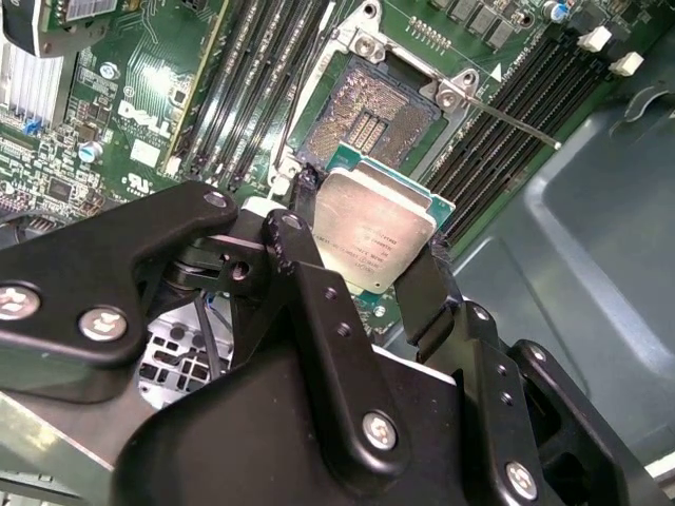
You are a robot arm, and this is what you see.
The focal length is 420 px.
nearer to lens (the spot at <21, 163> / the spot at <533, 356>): the spot at <533, 356>
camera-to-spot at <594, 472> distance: 3.5 inches
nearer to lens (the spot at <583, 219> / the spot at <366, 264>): the spot at <366, 264>
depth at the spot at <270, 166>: 8.7 inches
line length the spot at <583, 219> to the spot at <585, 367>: 2.8 inches
